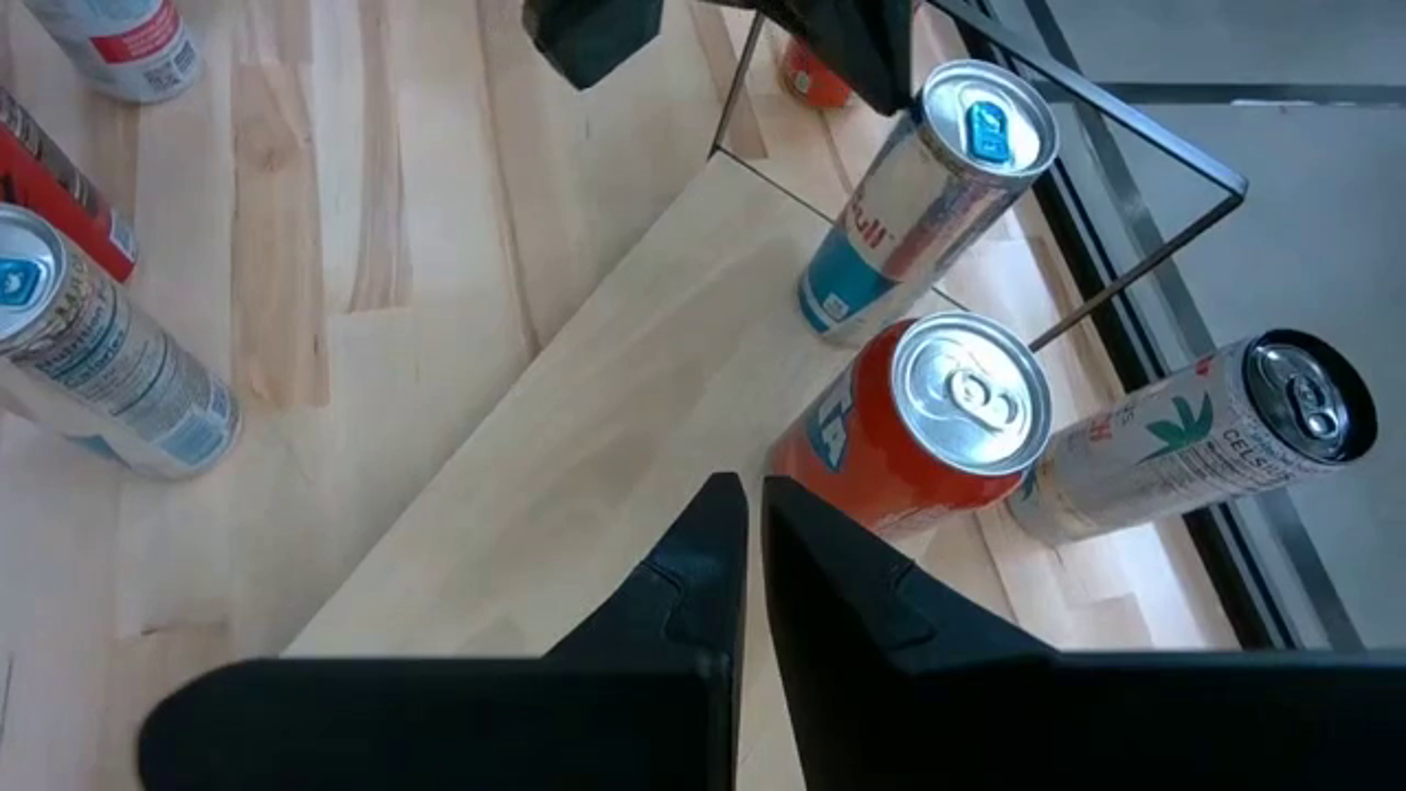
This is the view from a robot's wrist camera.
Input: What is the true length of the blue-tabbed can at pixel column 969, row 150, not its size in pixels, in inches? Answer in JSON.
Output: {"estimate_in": 5.4}
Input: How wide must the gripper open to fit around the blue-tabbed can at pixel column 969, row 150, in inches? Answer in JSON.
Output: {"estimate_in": 1.9}
